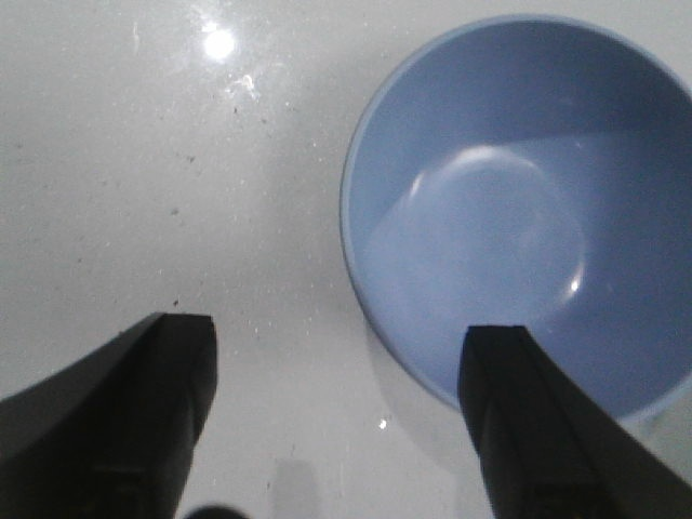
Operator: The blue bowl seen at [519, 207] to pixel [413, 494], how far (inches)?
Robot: approximately 5.0 inches
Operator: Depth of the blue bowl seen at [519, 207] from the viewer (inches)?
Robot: approximately 9.1 inches
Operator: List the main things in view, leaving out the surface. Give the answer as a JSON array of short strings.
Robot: ["bowl", "left gripper finger", "right gripper finger"]
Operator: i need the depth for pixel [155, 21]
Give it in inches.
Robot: approximately 9.3 inches
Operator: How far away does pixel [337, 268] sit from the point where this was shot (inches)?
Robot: approximately 8.8 inches
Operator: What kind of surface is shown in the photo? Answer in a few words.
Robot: A speckled, slightly shiny grey surface
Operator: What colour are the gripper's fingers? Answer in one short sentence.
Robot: The gripper's fingers are black.
